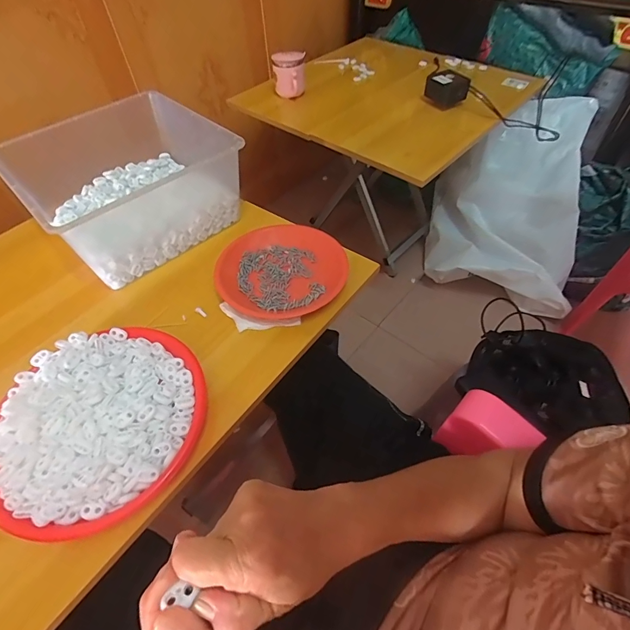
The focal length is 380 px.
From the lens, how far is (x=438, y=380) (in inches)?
40.15

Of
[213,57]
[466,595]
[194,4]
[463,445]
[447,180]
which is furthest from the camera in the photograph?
[447,180]

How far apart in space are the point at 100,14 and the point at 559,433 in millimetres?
1139

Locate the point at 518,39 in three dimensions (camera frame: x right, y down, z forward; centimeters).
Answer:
(49.8, -67.5, 91.9)

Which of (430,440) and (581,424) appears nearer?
(430,440)

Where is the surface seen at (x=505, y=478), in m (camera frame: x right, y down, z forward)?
(0.173, 0.148, 0.346)

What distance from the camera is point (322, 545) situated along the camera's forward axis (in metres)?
0.256

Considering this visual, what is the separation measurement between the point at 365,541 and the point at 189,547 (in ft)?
0.408

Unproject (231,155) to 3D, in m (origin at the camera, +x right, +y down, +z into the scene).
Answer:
(-0.128, -0.246, 0.575)

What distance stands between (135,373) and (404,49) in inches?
46.91

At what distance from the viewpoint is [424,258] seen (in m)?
1.233

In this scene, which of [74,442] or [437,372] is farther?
[437,372]

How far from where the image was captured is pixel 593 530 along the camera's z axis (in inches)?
10.73

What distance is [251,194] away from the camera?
5.013 feet

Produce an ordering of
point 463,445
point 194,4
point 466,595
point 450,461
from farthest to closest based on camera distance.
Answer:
point 194,4, point 463,445, point 450,461, point 466,595

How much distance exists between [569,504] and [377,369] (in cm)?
76.5

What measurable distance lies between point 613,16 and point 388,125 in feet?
1.605

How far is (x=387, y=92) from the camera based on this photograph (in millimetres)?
964

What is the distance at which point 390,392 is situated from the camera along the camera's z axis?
3.473 ft

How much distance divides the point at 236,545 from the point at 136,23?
3.423 ft

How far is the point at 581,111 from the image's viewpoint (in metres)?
0.884

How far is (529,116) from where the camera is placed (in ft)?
2.969
